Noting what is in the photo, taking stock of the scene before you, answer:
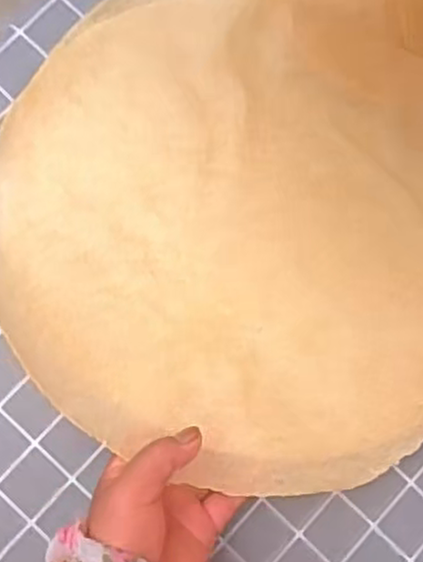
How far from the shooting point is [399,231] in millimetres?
518

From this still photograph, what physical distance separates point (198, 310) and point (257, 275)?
0.162 feet

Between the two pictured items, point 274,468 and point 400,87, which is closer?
point 274,468

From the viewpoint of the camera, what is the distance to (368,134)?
526 millimetres

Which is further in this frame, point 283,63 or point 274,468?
point 283,63

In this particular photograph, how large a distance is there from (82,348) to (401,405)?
21.8cm

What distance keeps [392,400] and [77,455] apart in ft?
0.72

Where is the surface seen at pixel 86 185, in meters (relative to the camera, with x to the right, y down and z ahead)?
(-0.086, -0.065, 0.520)

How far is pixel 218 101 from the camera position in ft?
1.76

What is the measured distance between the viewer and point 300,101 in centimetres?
53.4

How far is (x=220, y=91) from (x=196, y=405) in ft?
0.75

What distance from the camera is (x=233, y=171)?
20.71 inches

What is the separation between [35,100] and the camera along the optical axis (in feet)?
1.73

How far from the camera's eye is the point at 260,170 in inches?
20.72

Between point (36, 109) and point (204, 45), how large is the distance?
0.415 ft

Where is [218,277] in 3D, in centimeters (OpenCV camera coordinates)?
(0.5, -0.2, 50.6)

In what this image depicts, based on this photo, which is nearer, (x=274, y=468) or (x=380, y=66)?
(x=274, y=468)

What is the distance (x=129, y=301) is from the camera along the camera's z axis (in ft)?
1.61

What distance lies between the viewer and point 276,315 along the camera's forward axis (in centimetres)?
50.1

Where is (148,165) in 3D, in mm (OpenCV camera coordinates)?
(-44, -80, 526)

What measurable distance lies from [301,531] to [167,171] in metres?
0.27
